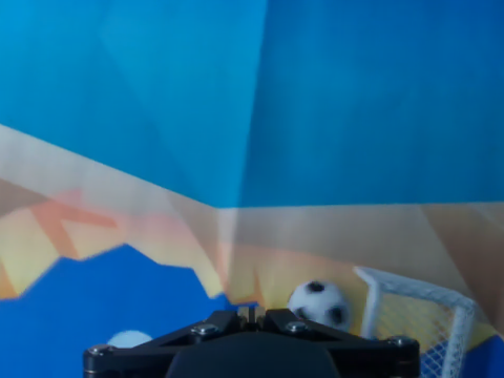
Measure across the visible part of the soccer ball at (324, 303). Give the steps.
True size ≈ 3.5 cm
Opposite edges: (292, 293), (350, 311)
Size in pixels = √((350 − 292)² + (311 − 293)²) = 61 px
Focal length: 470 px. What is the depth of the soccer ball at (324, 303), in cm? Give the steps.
Depth = focal length × true size / size in pixels = 470 × 3.5 / 61 = 27.0 cm
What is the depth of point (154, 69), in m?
0.294
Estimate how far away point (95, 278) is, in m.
0.285
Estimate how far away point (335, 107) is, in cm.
29.0
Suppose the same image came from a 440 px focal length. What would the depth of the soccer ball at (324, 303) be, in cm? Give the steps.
Depth = focal length × true size / size in pixels = 440 × 3.5 / 61 = 25.2 cm
